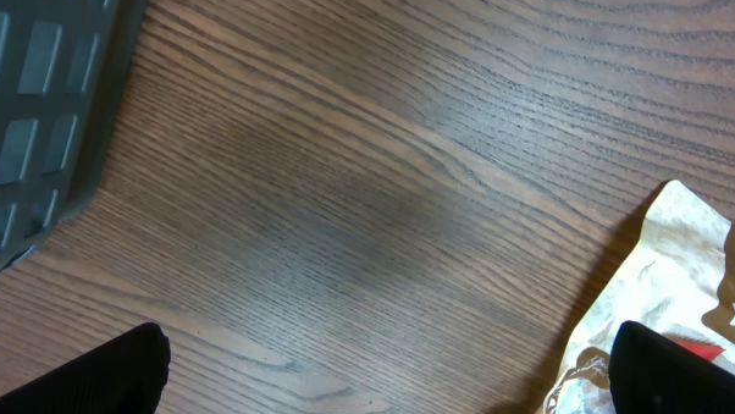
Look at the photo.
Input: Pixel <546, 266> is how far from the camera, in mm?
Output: 222 millimetres.
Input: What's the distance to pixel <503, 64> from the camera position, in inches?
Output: 7.9 inches.
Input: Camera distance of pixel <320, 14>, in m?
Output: 0.201 metres.
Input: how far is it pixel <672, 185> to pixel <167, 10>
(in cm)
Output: 28.1 centimetres.
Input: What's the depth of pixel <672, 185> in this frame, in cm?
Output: 20.6 centimetres.
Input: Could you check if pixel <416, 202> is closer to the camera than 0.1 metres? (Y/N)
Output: N.
